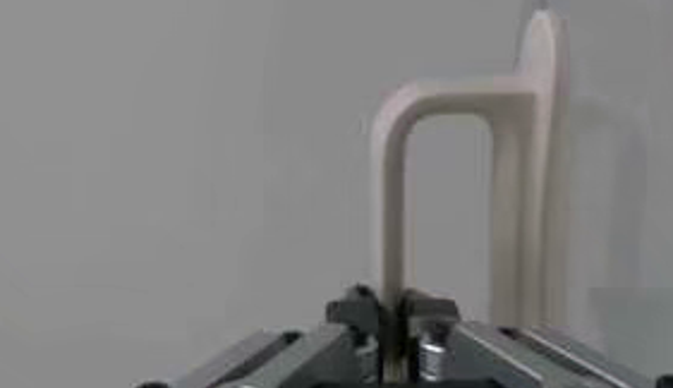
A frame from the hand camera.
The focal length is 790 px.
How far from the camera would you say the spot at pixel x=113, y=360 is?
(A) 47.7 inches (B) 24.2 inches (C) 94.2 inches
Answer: B
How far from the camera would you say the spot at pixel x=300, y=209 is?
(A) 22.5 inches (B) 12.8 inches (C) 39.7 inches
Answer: A
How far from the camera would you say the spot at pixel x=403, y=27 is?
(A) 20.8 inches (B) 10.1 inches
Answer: A
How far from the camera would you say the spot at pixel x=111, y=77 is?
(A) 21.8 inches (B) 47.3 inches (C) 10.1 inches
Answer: A
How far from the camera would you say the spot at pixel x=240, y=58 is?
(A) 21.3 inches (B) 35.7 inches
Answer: A
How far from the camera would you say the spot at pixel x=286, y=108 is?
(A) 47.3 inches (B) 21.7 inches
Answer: B
